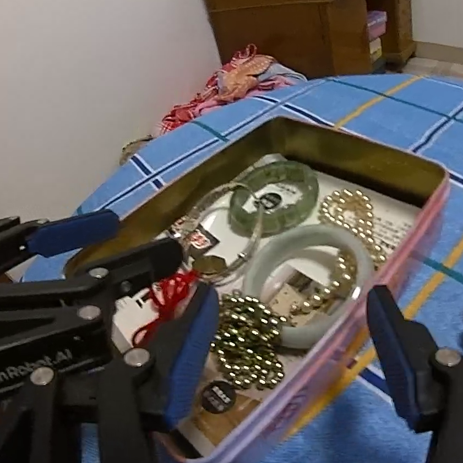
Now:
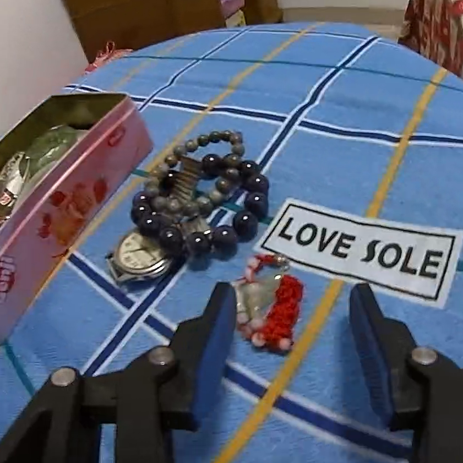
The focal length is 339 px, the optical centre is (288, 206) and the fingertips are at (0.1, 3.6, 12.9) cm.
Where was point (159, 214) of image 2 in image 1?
out of view
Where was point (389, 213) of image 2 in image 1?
out of view
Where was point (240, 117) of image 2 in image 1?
out of view
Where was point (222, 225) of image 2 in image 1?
out of view
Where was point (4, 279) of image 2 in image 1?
[286, 415]
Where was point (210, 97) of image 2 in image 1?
out of view
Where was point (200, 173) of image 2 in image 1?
out of view
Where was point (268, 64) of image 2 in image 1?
out of view
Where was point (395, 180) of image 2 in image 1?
out of view
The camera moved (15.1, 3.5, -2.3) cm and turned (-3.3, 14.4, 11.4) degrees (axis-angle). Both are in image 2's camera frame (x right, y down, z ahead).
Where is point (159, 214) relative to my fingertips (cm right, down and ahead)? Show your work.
Match in image 1: out of view, so can't triangulate
Depth by eye ≈ 16.7 cm
Right of the camera ≈ -6.7 cm
Down from the camera ≈ 0.5 cm
Offset = (right, down, depth) − fingertips = (-6.7, 0.5, 16.7) − (0.1, 3.6, 12.9) = (-6.8, -3.1, 3.8) cm
If I closed now, would that point be between the fingertips? no
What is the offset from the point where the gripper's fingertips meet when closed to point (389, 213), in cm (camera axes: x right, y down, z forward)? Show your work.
Match in image 1: out of view, so can't triangulate
Depth by eye ≈ 16.1 cm
Right of the camera ≈ 5.0 cm
Down from the camera ≈ 0.4 cm
Offset = (right, down, depth) − fingertips = (5.0, 0.4, 16.1) − (0.1, 3.6, 12.9) = (4.9, -3.2, 3.2) cm
If I closed now, would that point be between the fingertips? no
